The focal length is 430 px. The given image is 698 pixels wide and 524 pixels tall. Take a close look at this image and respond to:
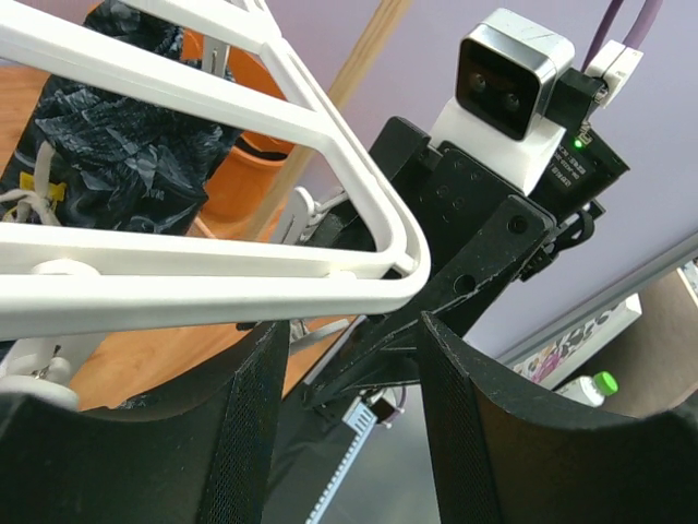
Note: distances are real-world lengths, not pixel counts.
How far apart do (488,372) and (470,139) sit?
0.143 meters

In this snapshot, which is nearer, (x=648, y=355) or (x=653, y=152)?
(x=653, y=152)

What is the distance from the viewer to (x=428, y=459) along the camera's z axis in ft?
2.252

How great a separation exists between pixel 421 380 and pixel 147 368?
489 mm

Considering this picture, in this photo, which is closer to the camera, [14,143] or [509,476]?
[509,476]

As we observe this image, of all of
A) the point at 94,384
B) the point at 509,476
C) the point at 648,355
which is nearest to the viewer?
the point at 509,476

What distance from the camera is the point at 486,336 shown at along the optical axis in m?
0.905

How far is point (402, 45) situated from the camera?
0.715 metres

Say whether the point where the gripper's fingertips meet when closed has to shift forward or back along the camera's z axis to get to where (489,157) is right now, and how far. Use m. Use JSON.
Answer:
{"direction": "forward", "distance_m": 0.051}

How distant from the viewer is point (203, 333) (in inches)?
23.50

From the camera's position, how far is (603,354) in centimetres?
96.2

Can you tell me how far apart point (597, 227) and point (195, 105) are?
0.739m

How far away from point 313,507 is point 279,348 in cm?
50.2

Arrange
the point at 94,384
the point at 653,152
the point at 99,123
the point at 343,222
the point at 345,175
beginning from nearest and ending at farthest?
1. the point at 345,175
2. the point at 343,222
3. the point at 99,123
4. the point at 94,384
5. the point at 653,152

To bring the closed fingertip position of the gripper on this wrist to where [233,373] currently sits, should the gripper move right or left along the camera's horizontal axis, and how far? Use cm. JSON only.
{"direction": "left", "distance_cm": 2.4}

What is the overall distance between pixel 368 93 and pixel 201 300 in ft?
2.498

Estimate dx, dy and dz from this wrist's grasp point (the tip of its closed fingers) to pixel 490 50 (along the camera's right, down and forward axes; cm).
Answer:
(5.5, -10.6, 2.0)

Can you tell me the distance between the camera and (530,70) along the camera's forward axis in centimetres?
16.2

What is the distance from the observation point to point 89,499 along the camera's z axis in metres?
0.043

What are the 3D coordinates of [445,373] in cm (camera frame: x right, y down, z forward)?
(2.2, 2.7, 10.4)

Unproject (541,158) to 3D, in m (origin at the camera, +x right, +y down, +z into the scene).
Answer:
(0.084, -0.048, 0.192)

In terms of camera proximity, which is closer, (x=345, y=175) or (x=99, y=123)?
(x=345, y=175)

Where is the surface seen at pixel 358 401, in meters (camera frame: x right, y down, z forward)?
(0.003, 0.216, 0.675)

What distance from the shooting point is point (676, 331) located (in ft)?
2.705

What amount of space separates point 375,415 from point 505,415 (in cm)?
64.9

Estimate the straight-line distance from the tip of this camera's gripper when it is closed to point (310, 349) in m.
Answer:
0.558

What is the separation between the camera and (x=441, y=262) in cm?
20.4
